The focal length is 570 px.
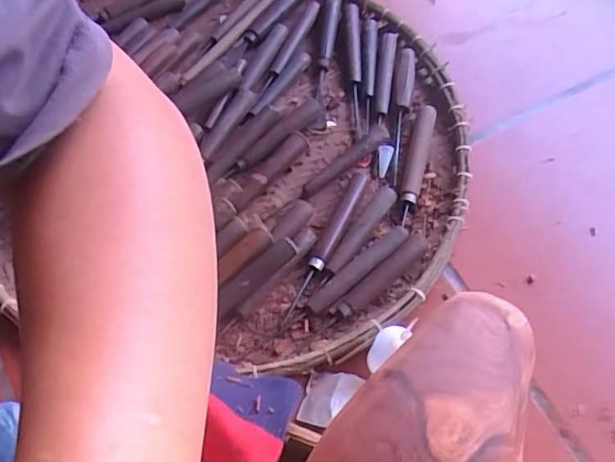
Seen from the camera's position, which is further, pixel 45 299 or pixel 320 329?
pixel 320 329

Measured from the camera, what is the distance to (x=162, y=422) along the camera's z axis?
0.517ft

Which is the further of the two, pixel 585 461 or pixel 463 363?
pixel 585 461

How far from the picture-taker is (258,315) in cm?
51.9

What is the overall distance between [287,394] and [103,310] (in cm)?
25.9

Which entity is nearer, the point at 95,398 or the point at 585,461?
the point at 95,398

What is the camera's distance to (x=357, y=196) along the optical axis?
57.6 centimetres

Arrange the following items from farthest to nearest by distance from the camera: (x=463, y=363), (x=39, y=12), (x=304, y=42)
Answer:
(x=304, y=42) → (x=463, y=363) → (x=39, y=12)

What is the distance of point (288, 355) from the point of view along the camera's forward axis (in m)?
0.500

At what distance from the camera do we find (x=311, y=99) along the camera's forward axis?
613 mm

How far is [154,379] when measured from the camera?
16.1cm

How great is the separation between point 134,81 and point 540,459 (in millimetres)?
430

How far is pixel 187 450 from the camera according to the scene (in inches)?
6.41

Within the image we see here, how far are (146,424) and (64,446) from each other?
0.070 feet

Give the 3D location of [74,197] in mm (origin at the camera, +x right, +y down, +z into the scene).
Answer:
(-75, -11, 181)

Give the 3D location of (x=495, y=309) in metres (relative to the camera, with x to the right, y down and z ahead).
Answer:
(0.074, 0.031, 0.229)

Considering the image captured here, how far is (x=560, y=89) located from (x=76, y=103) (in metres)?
0.627

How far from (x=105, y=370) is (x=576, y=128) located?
593 millimetres

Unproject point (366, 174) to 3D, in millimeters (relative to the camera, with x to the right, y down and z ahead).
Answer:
(60, -57, 583)

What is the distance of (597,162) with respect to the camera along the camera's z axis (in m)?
0.602

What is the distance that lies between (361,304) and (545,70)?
37.1cm

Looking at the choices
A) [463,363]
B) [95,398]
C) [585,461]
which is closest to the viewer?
[95,398]

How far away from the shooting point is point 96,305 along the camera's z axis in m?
0.166
